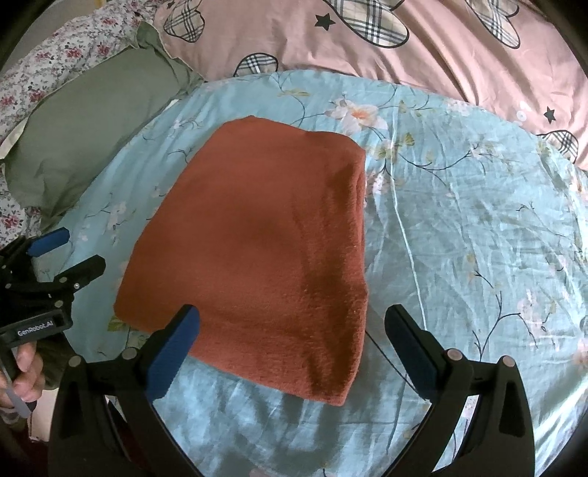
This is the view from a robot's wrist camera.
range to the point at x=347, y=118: 0.331m
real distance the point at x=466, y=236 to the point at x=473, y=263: 0.035m
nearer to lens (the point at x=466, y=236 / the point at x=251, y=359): the point at x=251, y=359
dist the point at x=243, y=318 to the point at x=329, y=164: 0.179m
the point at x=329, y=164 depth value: 0.237m
